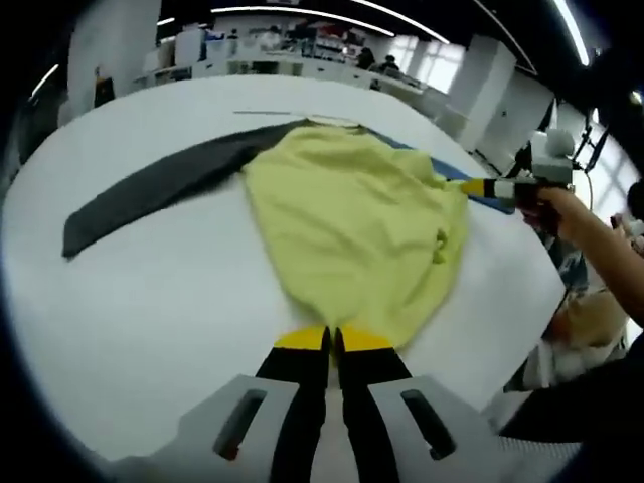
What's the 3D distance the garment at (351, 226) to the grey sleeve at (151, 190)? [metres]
0.240 m
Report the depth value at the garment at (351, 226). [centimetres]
19.5 cm
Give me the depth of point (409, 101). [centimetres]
238.7 cm
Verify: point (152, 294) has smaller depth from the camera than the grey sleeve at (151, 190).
yes
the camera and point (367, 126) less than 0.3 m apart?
no
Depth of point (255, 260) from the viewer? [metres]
0.172 m
